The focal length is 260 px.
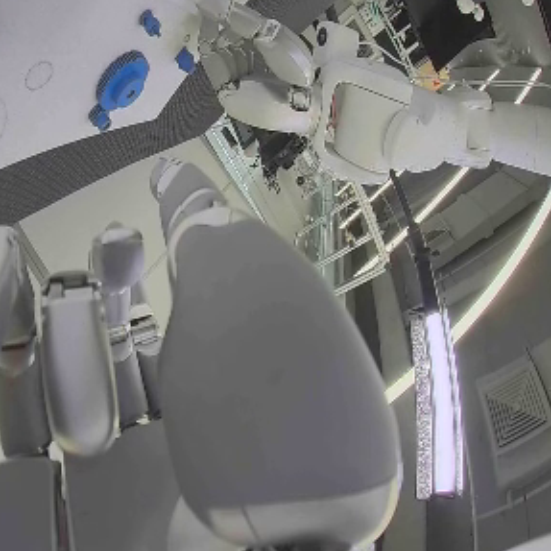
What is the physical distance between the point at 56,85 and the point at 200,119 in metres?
0.505

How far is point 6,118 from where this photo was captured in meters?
0.106

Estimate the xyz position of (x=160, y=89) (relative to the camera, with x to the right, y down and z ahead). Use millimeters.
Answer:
(-150, -213, 300)

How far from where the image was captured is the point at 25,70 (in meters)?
0.096

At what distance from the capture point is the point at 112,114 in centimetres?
24.8

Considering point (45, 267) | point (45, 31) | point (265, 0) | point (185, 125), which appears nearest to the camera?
point (45, 31)

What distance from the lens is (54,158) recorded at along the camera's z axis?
0.689ft

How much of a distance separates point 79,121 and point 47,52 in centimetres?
11.0

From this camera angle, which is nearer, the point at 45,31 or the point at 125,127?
the point at 45,31

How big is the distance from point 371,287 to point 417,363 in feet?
8.024

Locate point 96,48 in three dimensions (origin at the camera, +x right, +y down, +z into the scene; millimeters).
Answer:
(-136, -154, 145)

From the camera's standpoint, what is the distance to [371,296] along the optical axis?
2.886 m

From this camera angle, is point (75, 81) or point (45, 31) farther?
point (75, 81)

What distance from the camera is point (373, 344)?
2.673 m

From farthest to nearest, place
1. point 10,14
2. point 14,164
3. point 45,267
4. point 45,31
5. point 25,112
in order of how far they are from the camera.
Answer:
1. point 45,267
2. point 14,164
3. point 25,112
4. point 45,31
5. point 10,14

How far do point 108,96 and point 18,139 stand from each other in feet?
0.312

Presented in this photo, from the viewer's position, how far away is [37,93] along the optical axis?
121 millimetres

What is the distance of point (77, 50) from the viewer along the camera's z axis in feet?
0.421

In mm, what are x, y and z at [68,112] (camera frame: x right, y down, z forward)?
(-190, -129, 172)

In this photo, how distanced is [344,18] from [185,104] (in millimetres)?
3150

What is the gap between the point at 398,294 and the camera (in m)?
2.788

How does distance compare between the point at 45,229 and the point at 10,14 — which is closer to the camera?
the point at 10,14

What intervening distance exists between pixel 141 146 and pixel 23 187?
26.5 centimetres
